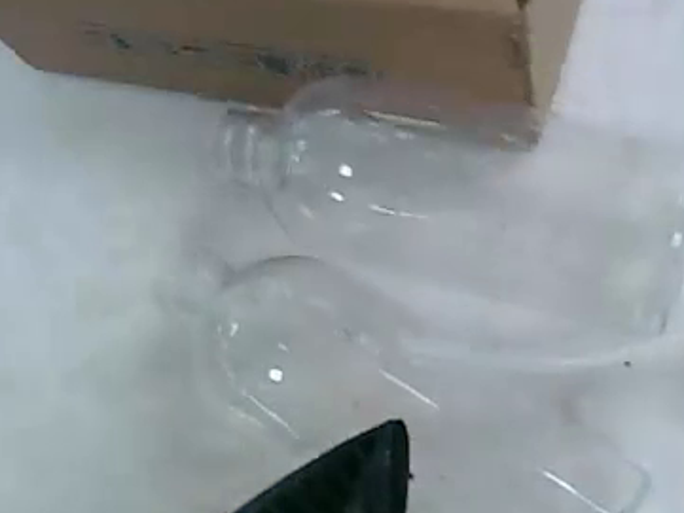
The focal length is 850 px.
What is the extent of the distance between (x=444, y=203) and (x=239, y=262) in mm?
54

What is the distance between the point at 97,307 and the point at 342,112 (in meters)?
0.08

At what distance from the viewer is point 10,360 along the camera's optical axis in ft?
0.74

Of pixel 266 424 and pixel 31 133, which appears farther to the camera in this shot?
pixel 31 133

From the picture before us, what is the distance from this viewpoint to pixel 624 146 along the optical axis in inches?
7.99

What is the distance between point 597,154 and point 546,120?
1.6 centimetres

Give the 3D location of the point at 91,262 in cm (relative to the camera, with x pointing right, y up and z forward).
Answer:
(-6.4, -0.2, 23.2)

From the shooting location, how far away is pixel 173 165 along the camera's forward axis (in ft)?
0.78

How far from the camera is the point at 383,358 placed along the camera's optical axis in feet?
0.66

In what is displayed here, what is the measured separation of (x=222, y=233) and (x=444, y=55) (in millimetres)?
76

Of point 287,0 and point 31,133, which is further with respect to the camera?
point 31,133

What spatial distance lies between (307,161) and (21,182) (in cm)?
8.1

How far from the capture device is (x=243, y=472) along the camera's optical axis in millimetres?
198

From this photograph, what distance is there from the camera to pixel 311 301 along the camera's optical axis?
210 mm

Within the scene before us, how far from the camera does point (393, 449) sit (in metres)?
0.12

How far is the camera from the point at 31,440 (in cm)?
21.6

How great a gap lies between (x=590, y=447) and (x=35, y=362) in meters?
0.14

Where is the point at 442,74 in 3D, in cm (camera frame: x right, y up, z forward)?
(2.2, 4.0, 19.1)

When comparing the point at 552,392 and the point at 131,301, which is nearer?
the point at 552,392

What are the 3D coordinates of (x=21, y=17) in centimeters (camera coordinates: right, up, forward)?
(-7.8, 5.8, 22.8)

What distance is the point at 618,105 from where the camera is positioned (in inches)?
8.18
